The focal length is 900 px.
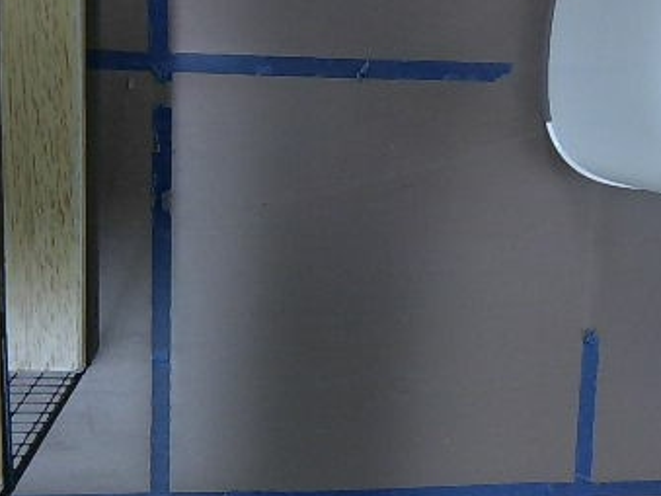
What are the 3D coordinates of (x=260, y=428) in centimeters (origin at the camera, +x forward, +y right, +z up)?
(50.1, -3.8, -9.9)

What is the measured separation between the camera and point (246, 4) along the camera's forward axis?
460 mm

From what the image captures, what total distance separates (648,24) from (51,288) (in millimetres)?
312

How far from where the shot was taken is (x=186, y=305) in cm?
48.5

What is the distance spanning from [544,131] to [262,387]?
20.7 centimetres

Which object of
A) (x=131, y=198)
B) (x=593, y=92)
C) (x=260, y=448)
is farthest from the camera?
(x=260, y=448)

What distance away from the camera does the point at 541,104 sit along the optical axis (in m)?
0.481

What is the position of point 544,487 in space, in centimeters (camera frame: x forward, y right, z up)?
(52.0, 12.4, -13.8)

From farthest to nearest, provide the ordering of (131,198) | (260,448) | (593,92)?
1. (260,448)
2. (131,198)
3. (593,92)

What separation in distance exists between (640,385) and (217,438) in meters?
0.241

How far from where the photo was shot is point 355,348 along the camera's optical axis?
497 millimetres

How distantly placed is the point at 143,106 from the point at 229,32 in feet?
0.191

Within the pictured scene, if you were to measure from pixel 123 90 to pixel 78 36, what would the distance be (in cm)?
3.4

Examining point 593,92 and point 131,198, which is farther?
point 131,198

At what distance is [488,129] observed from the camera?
0.481m

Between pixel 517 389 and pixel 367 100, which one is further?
pixel 517 389

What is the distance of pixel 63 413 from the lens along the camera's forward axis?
0.491 m

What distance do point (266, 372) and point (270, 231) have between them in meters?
0.077

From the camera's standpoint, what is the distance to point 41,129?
1.487 ft

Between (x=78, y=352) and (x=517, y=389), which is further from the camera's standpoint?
(x=517, y=389)

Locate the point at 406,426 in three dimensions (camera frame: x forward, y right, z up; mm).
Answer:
(507, 43, -100)

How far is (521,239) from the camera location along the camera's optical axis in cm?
49.4

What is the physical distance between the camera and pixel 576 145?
0.453m
